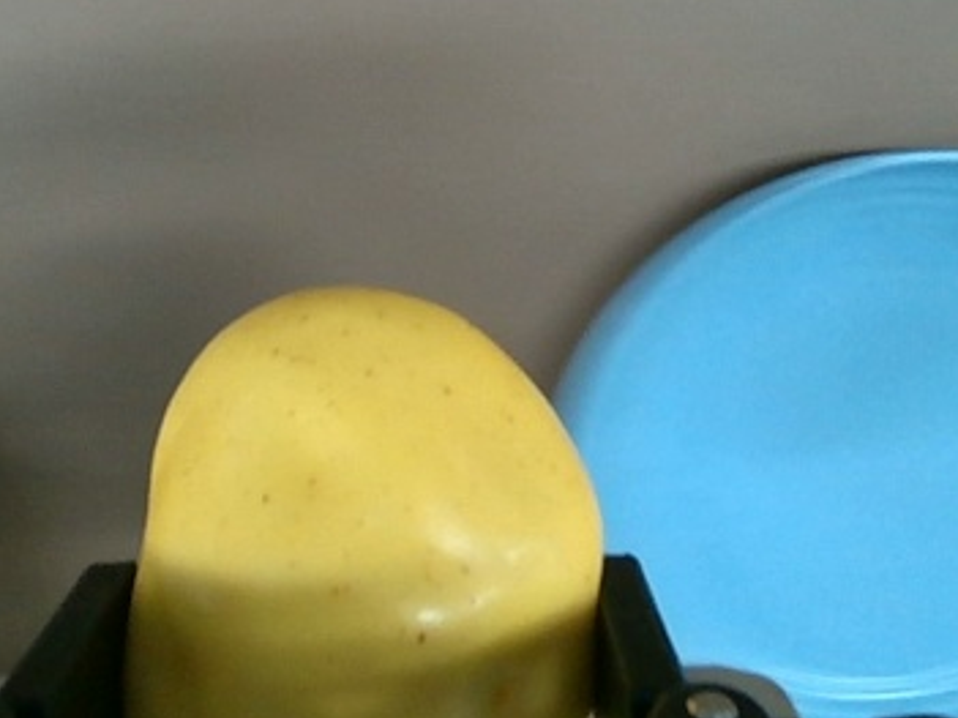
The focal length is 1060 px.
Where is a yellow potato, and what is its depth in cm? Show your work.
Pixel: (367, 577)
Edge pixels: (137, 577), (596, 577)
Apparent size = 596 - 137 = 459 px
True size ≈ 6.3 cm
Depth = focal length × true size / apparent size = 1060 × 6.3 / 459 = 14.5 cm
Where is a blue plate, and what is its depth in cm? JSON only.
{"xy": [932, 435], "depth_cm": 30.5}
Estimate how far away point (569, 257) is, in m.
0.306
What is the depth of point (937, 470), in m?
0.308
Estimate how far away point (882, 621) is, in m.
0.320
